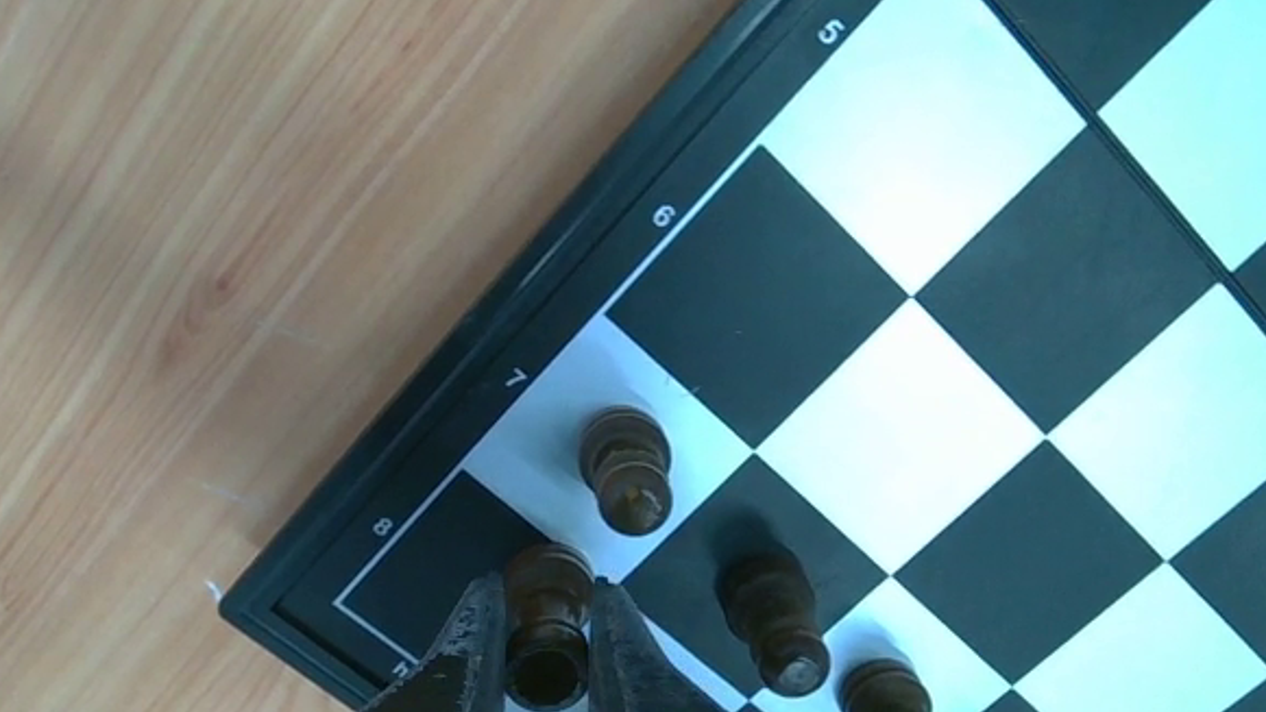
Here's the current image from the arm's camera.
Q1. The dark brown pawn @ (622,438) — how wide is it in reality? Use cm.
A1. Around 1.4 centimetres across.

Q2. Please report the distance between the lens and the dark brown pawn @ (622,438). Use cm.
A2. Depth: 15.0 centimetres.

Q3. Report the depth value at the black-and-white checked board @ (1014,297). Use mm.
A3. Close to 152 millimetres.

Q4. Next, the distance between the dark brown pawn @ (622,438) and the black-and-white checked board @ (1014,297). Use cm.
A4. About 6.8 centimetres.

